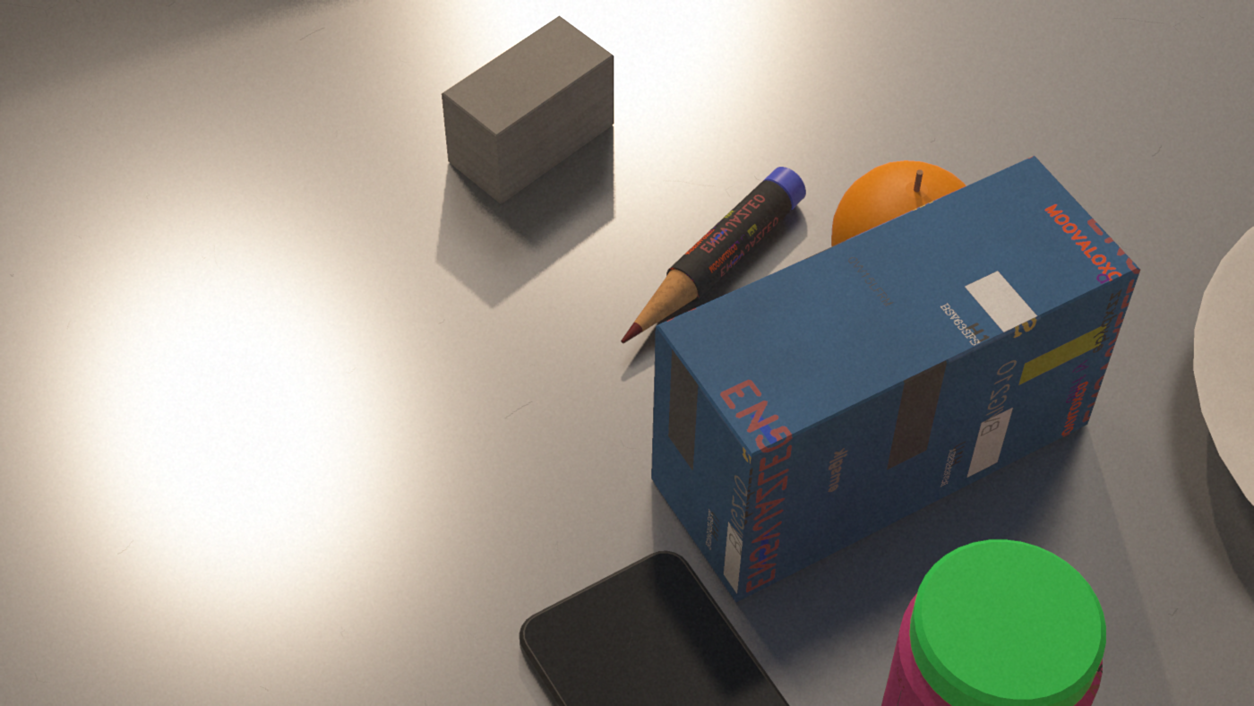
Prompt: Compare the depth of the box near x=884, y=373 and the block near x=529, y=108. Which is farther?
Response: block

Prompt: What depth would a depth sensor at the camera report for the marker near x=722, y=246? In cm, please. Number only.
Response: 78.7

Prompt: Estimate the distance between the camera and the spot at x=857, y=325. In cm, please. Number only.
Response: 66.3

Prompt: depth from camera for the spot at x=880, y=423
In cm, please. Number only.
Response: 66.2

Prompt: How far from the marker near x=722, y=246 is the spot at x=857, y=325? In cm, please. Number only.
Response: 13.4

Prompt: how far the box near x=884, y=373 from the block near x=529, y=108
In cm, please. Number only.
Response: 21.9

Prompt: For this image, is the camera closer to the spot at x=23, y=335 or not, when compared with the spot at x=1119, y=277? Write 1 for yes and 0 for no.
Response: 0

